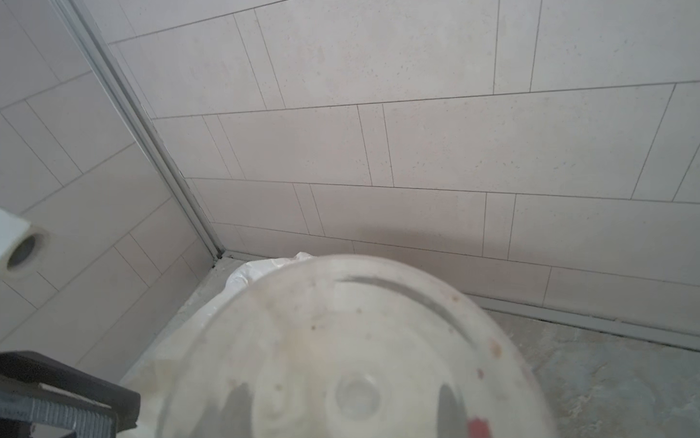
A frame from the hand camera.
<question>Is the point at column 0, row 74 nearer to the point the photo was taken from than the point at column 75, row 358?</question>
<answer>yep</answer>
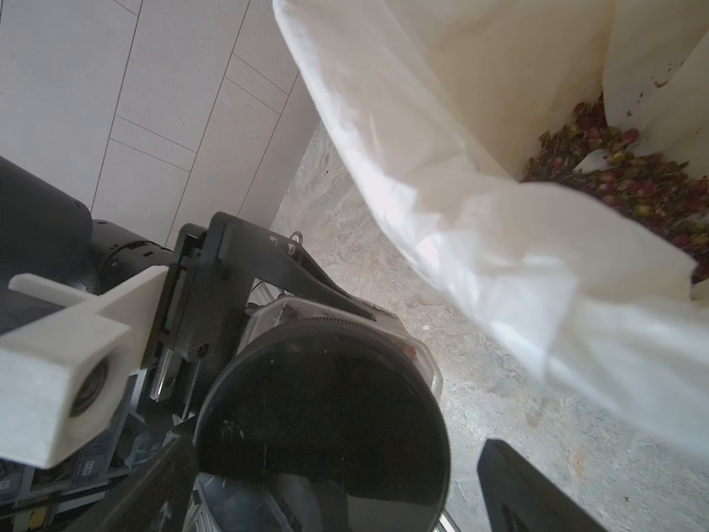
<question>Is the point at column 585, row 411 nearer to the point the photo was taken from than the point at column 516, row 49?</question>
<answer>nope</answer>
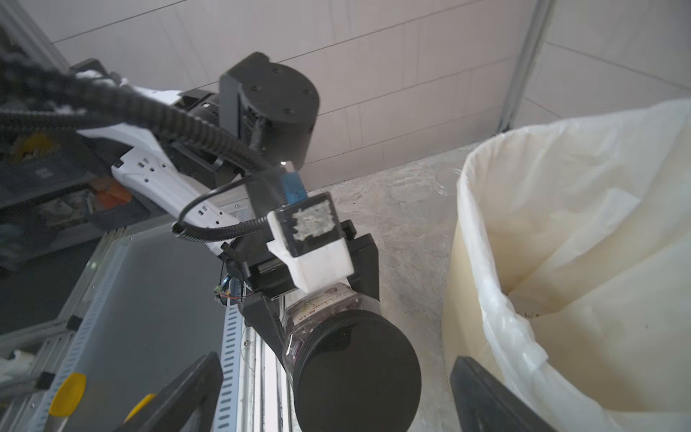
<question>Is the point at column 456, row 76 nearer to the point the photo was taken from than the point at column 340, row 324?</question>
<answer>nope</answer>
